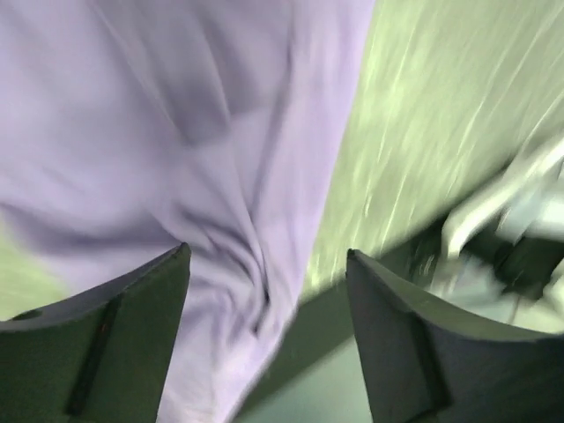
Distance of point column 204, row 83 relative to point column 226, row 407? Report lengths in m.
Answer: I'd say 0.323 metres.
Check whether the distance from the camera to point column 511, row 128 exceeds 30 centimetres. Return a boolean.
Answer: true
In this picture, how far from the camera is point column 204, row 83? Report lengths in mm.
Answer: Around 216 millimetres.
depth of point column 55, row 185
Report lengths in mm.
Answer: About 196 millimetres.
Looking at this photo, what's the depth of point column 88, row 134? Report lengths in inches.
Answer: About 7.6 inches from the camera.
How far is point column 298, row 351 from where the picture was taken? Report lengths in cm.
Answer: Estimated at 39.7 centimetres.
